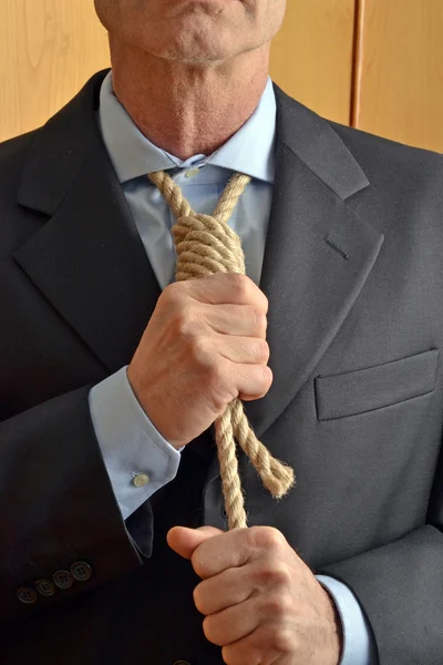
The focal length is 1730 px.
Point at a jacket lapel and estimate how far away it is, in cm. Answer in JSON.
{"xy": [305, 262], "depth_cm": 134.6}
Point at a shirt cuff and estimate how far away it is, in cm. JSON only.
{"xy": [130, 443], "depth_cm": 128.0}
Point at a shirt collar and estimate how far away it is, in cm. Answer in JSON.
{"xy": [156, 159], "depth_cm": 138.3}
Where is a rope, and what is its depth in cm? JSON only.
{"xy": [205, 261], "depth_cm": 127.5}
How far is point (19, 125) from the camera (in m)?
1.645
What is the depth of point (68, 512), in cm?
128.9
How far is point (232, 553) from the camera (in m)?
1.216
